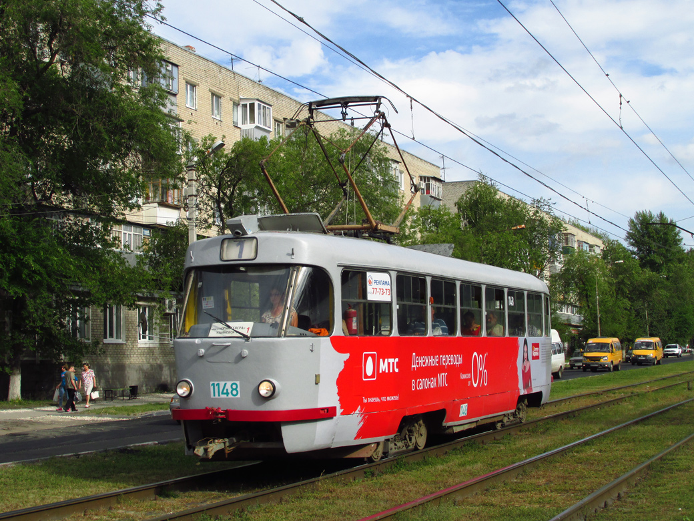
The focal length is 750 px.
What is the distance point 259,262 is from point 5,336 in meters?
18.6

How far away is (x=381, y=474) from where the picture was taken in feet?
30.7

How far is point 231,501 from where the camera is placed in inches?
290

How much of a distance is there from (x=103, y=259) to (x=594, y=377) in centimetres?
2318

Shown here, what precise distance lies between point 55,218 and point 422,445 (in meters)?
18.4

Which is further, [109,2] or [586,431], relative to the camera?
[109,2]

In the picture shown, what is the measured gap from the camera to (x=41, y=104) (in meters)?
23.8

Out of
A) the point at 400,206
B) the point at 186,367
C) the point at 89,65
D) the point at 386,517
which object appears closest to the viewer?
the point at 386,517

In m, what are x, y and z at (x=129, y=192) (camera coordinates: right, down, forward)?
(-7.25, -2.28, 25.12)

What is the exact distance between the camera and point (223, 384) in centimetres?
837

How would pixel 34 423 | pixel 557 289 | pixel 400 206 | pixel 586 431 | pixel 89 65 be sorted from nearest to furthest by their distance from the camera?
pixel 586 431 → pixel 34 423 → pixel 89 65 → pixel 400 206 → pixel 557 289

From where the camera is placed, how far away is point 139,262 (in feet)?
88.0

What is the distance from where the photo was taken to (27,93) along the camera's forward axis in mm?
23062

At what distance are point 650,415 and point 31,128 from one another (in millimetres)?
19862

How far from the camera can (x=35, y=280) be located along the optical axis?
23.4 meters

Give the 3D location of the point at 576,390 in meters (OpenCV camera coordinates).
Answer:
(7.92, 4.49, 26.02)

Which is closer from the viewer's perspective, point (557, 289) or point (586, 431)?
point (586, 431)

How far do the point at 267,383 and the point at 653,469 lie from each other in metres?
5.06

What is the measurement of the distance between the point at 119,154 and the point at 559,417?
52.8ft

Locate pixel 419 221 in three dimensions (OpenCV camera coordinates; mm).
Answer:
(3995, -2154, 41531)

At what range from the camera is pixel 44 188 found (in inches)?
961

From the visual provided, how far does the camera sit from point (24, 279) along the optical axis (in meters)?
23.3

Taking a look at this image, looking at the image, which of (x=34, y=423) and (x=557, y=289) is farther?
(x=557, y=289)
